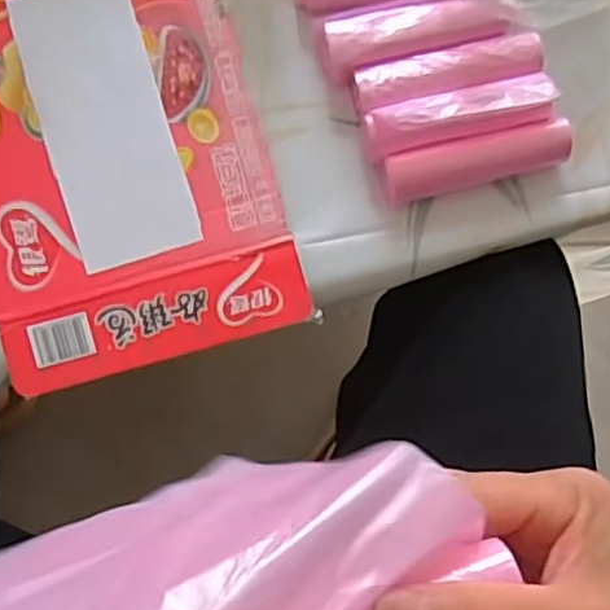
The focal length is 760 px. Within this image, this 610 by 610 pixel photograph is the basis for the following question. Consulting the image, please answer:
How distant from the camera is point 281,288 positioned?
0.494 metres

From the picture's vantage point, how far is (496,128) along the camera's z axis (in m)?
0.501

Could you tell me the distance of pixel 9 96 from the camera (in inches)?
19.83

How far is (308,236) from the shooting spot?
504 mm

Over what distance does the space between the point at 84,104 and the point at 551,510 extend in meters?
0.403

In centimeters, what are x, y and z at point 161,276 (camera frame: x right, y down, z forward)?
(-9.3, -1.5, 49.1)

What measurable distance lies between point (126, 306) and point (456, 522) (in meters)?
0.322

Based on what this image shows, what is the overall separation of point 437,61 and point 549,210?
12.0 centimetres

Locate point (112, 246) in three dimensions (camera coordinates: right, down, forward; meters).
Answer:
(-0.125, -0.034, 0.492)

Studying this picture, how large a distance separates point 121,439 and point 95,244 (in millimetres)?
451

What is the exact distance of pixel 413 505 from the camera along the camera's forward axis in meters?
0.203

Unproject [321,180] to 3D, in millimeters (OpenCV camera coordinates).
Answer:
(9, -76, 513)

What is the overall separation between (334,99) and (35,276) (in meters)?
0.222

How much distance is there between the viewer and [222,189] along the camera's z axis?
0.503 meters

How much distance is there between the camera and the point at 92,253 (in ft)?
1.606

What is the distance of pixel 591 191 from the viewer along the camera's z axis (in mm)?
528

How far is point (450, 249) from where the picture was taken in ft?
1.703

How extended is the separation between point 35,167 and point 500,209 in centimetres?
30.3
